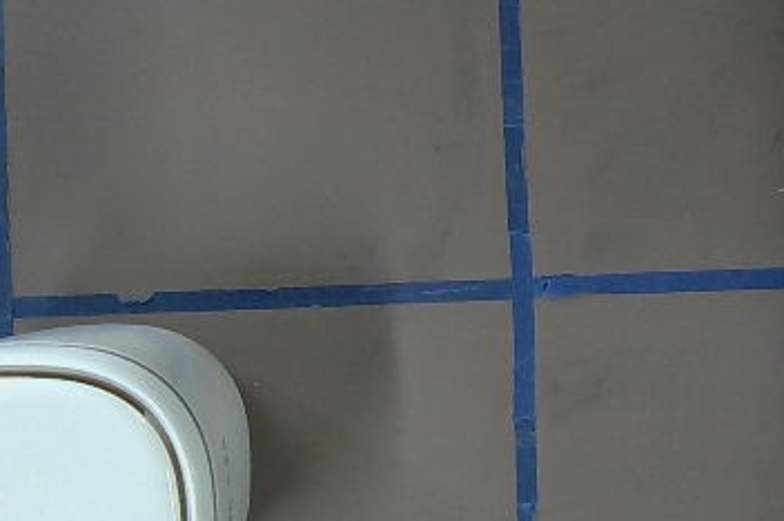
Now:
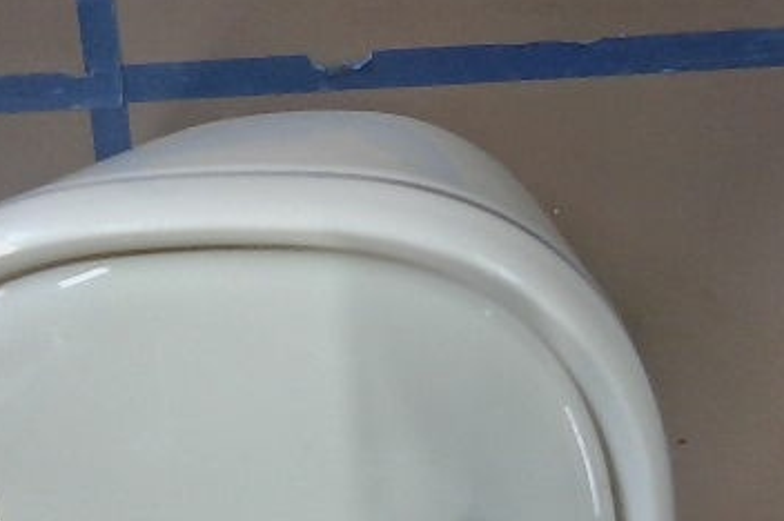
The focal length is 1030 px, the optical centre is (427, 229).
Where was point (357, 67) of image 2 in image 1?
[143, 301]
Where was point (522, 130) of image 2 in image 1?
[235, 337]
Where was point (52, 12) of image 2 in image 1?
out of view
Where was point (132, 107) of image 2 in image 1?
[16, 321]
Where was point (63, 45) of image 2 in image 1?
out of view
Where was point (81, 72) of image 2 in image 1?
out of view
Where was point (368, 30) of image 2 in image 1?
[150, 281]
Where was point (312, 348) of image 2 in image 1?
[49, 419]
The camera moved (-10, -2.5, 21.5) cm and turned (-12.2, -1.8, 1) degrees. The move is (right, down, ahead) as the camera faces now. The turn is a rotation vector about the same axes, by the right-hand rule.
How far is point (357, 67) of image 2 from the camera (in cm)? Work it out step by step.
Match in image 1: (143, 301)
Lens distortion: small
Corrected for the turn = (143, 301) rotated by (12.2, 1.8, -1) degrees = (175, 86)
Disparity in x = 175 - 357 = -182 px
Pixels from centre = 175 - 427 = -252 px
Depth = (focal length * move right - pixels from centre * move ahead) / disparity = (1030 * (-10) - (-252) * 21.5) / (-182) = (-10300 - (-5418)) / (-182) = -4882 / (-182) = 26.8 cm
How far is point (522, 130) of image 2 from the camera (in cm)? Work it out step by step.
Match in image 1: (235, 337)
Lens distortion: small
Corrected for the turn = (235, 337) rotated by (12.2, 1.8, -1) degrees = (268, 120)
Disparity in x = 268 - 522 = -254 px
Pixels from centre = 268 - 427 = -159 px
Depth = (focal length * move right - pixels from centre * move ahead) / disparity = (1030 * (-10) - (-159) * 21.5) / (-254) = (-10300 - (-3418.5)) / (-254) = -6881.5 / (-254) = 27.1 cm
